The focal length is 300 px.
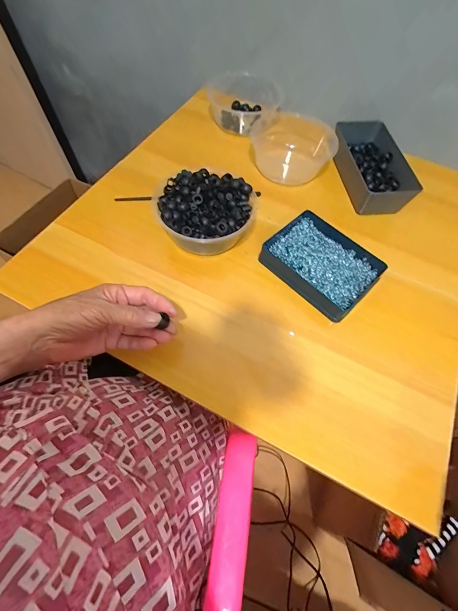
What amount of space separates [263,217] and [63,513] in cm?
42.5

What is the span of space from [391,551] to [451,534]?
0.508 ft

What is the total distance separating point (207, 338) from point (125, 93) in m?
1.097

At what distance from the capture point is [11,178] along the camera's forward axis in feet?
3.552

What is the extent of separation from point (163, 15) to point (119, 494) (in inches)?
45.14

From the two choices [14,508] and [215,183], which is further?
[215,183]

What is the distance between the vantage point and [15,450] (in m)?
0.195

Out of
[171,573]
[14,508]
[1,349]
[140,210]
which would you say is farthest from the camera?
[140,210]

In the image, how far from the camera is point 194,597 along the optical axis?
0.273m

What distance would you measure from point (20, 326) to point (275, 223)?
367 mm

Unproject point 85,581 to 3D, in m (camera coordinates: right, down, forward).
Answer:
(-0.084, 0.161, 0.172)

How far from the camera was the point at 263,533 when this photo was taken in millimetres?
687

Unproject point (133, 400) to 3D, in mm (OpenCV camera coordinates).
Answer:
(-106, 106, 329)

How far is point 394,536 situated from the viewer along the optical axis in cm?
57.6

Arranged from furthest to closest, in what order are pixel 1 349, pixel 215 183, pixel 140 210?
pixel 140 210 → pixel 215 183 → pixel 1 349

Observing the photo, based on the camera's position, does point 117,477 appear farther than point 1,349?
No

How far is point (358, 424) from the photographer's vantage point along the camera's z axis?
0.336 meters

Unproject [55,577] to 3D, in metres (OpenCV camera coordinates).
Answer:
(-0.092, 0.143, 0.156)

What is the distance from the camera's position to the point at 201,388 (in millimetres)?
353

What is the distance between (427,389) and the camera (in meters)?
0.354

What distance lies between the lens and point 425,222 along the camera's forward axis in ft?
1.626

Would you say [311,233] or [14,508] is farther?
[311,233]

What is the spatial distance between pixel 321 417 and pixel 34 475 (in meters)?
0.275
